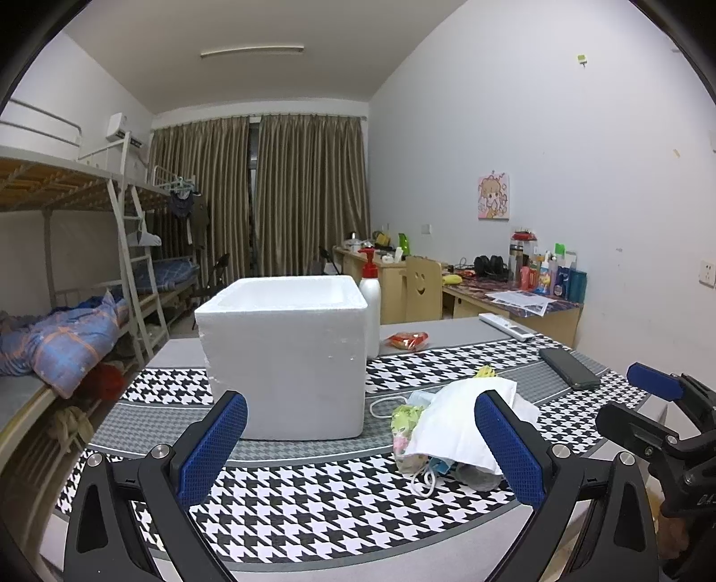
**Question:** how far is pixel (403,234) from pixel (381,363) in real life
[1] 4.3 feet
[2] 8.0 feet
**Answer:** 2

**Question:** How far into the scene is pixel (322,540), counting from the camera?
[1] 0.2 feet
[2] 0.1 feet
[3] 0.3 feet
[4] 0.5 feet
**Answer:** 4

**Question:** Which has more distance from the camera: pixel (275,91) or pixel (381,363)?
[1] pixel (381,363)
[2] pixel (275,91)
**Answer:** 2

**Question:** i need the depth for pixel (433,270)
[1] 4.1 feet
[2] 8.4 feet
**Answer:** 1

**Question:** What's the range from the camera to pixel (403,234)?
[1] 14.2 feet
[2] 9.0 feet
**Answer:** 2

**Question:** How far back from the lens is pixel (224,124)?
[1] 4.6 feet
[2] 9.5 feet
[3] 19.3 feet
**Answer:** 2

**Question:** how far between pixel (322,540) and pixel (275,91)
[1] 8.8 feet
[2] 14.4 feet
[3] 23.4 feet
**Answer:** 2

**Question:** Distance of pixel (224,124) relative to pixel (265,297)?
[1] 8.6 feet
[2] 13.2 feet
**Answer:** 2

